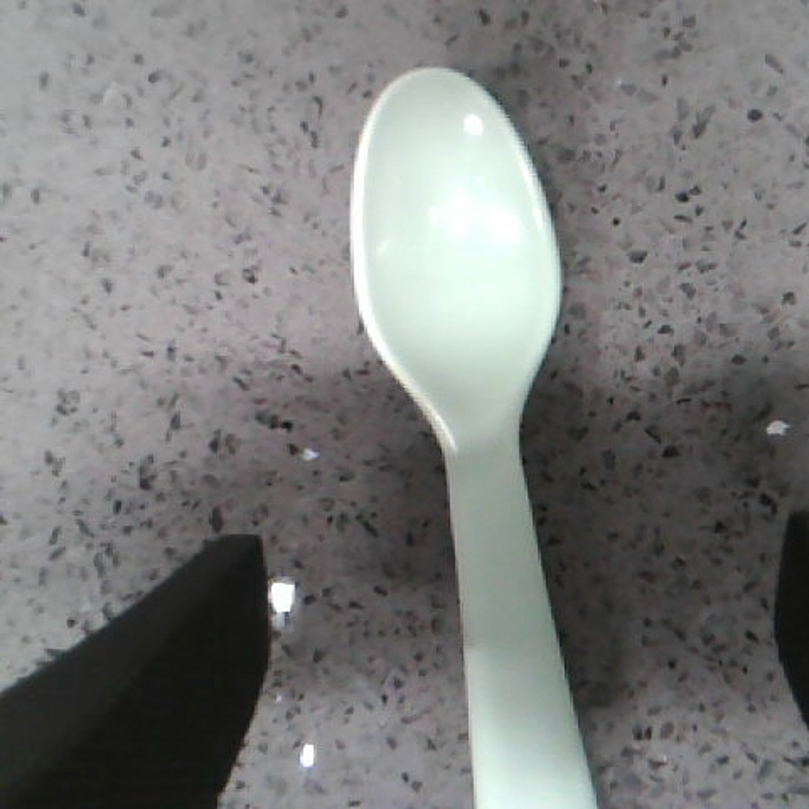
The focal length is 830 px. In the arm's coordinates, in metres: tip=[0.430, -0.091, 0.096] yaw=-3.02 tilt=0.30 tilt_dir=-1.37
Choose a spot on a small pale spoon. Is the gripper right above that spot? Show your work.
Small pale spoon: pixel (454, 243)
Where the gripper would land: (523, 542)
Offset right in the image ≈ -0.012 m
Offset up in the image ≈ 0.049 m
Image right, in the arm's axes = (cos(yaw), sin(yaw)) = (cos(-3.02), sin(-3.02)) = (-0.993, -0.121)
Image up, in the arm's axes = (-sin(yaw), cos(yaw)) = (0.121, -0.993)
Move = offset right × image right + offset up × image up = -0.012 × (-0.993, -0.121) + 0.049 × (0.121, -0.993) = (0.018, -0.047) m
Target = tip + move = (0.430, -0.091) + (0.018, -0.047) = (0.448, -0.138) m
Length of the move = √(0.018² + (-0.047)²) = 0.050 m
Lined up (within 0.02 m)? 0.050 ≥ 0.02, so no
